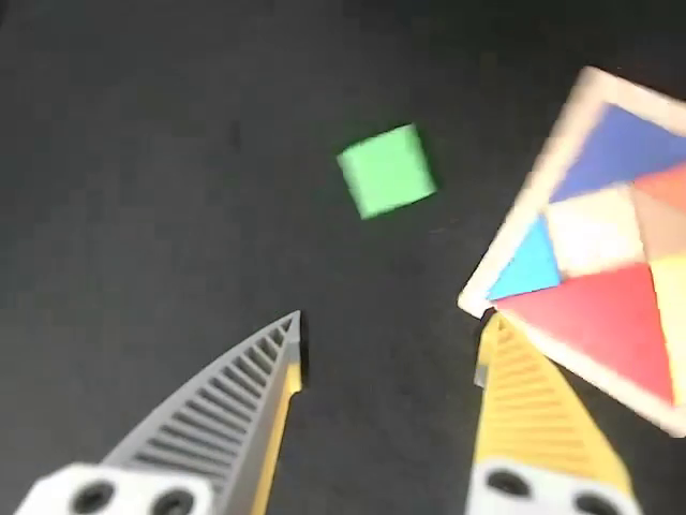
**point <314, 299> vs point <506, 85>, which is further away
Tell me briefly.**
Point <314, 299> is the farther one.

**distance from camera to point <195, 32>? Tell me briefly.**
The camera is 26.8 cm from point <195, 32>.

**What is the distance between point <605, 381> and point <153, 347>, measured point to point? Tell me briefly.**
roughly 25.7 cm

**Which one is deeper in the image, point <605, 381> or point <153, 347>? Tell me briefly.**
Point <153, 347> lies farther out.

**Is the camera more than 10 cm away from point <496, 108>?**
yes

**Give me the direct distance from point <314, 299> to point <496, 108>. Tell me briefly.**
Approximately 13.7 cm.

